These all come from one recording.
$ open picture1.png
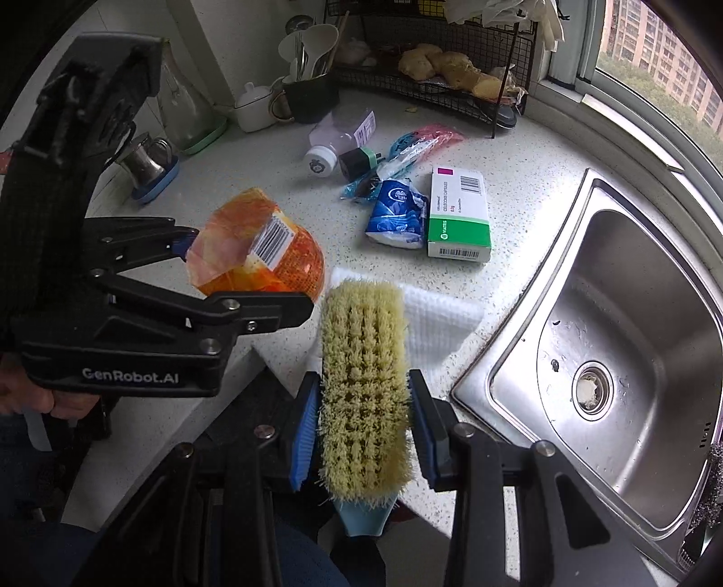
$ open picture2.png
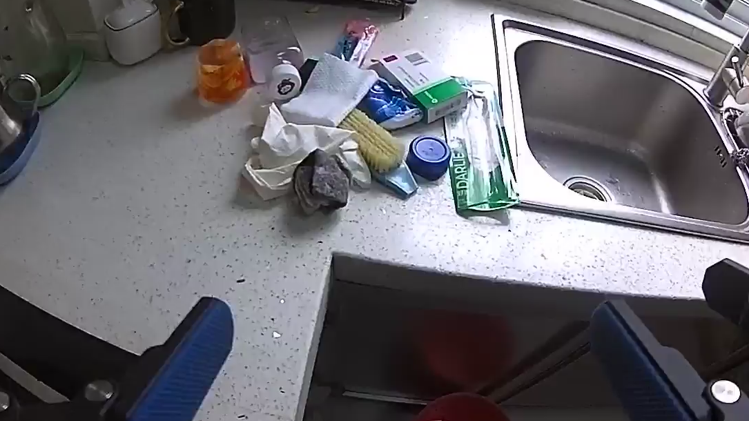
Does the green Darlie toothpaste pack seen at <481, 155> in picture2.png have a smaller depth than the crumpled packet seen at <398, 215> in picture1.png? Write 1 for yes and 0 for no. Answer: 0
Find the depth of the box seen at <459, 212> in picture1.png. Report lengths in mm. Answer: About 231mm.
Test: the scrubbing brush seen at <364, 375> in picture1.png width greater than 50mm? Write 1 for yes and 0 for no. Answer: 0
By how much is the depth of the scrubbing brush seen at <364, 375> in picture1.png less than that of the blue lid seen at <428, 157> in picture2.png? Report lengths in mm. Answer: 315mm.
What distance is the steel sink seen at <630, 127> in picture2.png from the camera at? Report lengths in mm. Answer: About 753mm.
